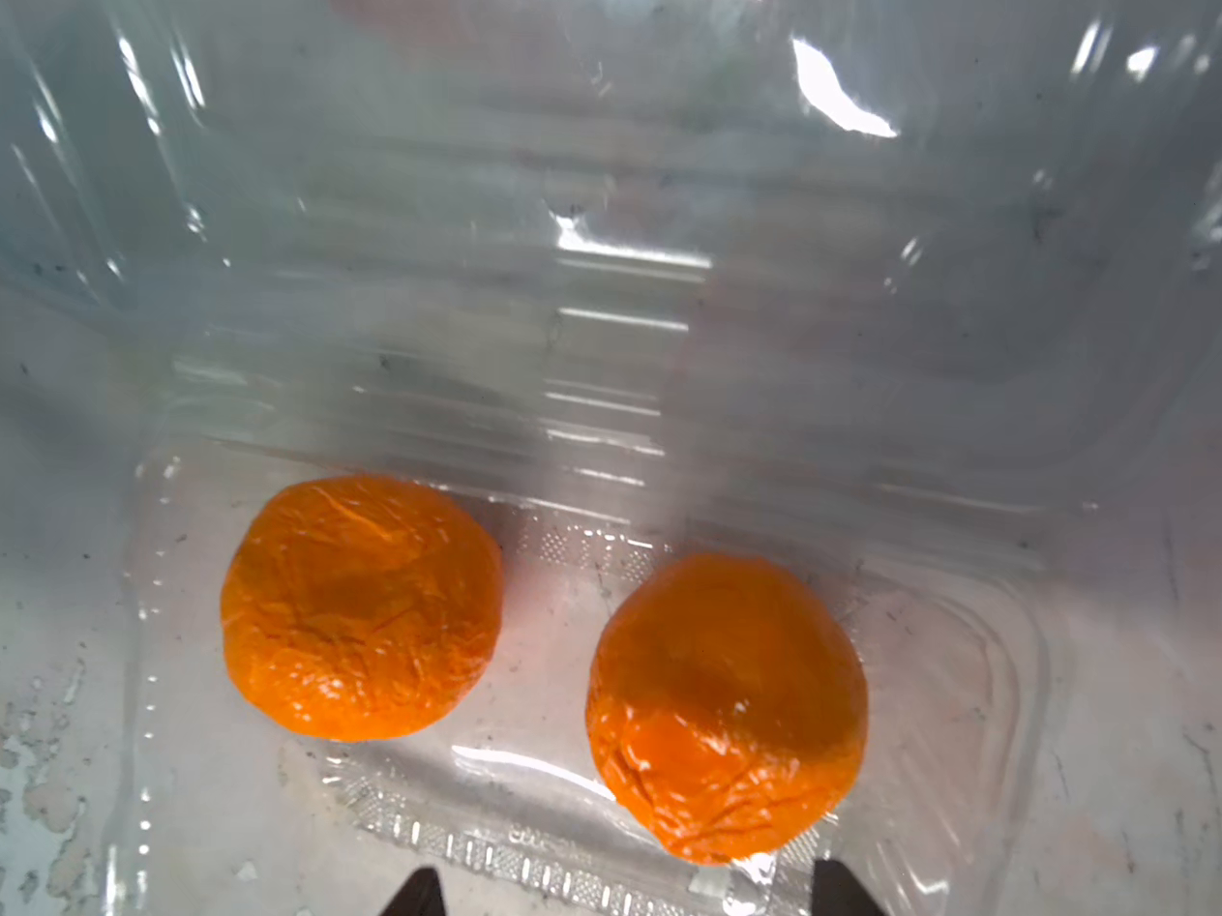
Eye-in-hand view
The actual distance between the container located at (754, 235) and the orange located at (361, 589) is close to 5 in.
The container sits 6 in from the camera.
